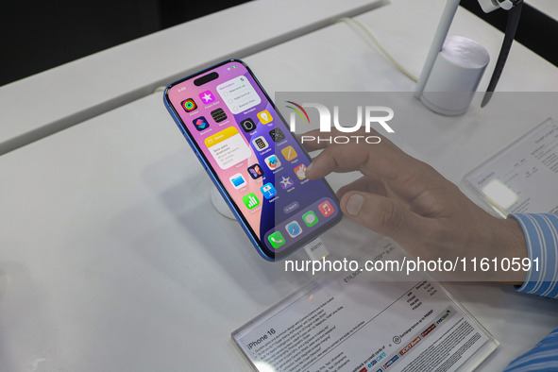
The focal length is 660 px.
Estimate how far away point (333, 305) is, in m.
0.423
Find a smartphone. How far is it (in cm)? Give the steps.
Pixel: (252, 158)
Edge pixels: (195, 75), (309, 241)
Size in pixels = sqrt((309 - 195)^2 + (241 - 75)^2) = 201 px
Physical size: about 13.5 cm
Distance = focal length * physical size / size in pixels = 660 * 13.5 / 201 = 44.3 cm
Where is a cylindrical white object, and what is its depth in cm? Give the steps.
Pixel: (455, 76)
Edge pixels: (438, 112), (472, 41)
Size in pixels = sqrt((472 - 438)^2 + (112 - 41)^2) = 79 px
Physical size: about 6.1 cm
Distance = focal length * physical size / size in pixels = 660 * 6.1 / 79 = 51.0 cm
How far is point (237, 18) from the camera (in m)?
0.573
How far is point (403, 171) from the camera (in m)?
0.453
